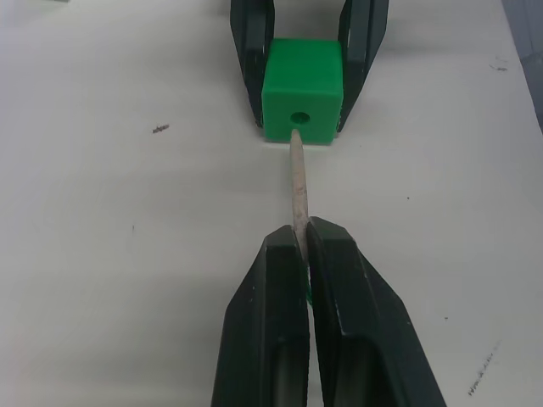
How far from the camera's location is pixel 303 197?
0.380ft

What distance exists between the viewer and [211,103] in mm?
155

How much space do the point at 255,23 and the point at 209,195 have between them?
68 mm

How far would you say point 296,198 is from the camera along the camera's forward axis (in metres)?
0.12

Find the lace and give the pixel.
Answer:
[298, 181]

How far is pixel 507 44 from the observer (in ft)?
0.52

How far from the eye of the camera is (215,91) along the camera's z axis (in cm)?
15.7

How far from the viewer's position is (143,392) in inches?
4.28

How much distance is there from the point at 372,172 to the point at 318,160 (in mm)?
22

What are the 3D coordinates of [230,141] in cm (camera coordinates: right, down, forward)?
(-1.8, -2.6, 14.7)

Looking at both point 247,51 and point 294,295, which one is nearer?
point 294,295

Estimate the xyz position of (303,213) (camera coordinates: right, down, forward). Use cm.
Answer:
(1.0, 0.4, 10.8)

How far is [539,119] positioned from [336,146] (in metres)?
0.09

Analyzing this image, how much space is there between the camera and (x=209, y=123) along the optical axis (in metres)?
0.15

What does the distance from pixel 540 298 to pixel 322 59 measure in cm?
11.4

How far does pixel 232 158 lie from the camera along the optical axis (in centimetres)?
14.4

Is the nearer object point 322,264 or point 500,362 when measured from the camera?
point 322,264
